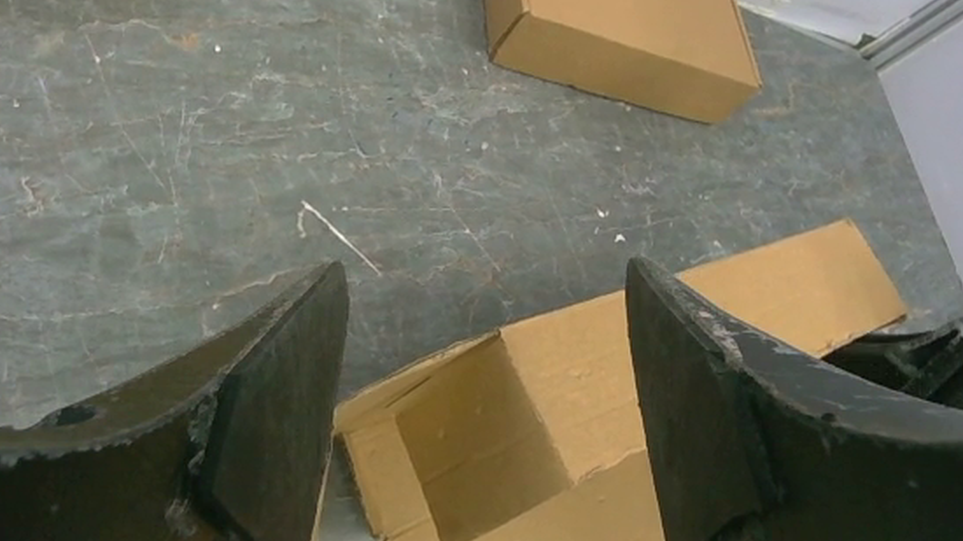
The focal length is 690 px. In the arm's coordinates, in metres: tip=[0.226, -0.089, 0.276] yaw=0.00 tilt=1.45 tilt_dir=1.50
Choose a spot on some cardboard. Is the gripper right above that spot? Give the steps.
Cardboard: at (503, 475)
Spot straight below the gripper: (235, 467)
Gap right in the picture ≈ 0.064 m
Gap up in the picture ≈ -0.022 m
Picture right, in the arm's axes = (cos(yaw), sin(yaw)) = (cos(0.00), sin(0.00)) = (1.000, 0.000)
Picture up, in the arm's axes = (-sin(yaw), cos(yaw)) = (0.000, 1.000)
Move = gap right × picture right + gap up × picture up = 0.064 × (1.000, 0.000) + (-0.022) × (0.000, 1.000) = (0.064, -0.022) m
Target = tip + move = (0.226, -0.089) + (0.064, -0.022) = (0.290, -0.111) m
Distance to move = √(0.064² + (-0.022)²) = 0.068 m
Lined up (within 0.02 m)? 0.068 ≥ 0.02, so no
